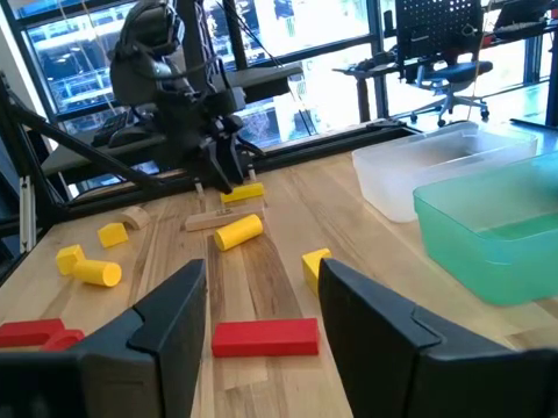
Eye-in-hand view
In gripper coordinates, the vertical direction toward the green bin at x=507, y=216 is down.
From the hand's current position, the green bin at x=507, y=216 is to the right.
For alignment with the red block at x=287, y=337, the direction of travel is right.
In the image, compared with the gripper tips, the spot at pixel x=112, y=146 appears higher.
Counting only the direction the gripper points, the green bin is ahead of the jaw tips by 285 mm.
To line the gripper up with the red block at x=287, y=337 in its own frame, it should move 35 mm right and 151 mm down.
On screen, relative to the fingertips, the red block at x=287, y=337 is lower.
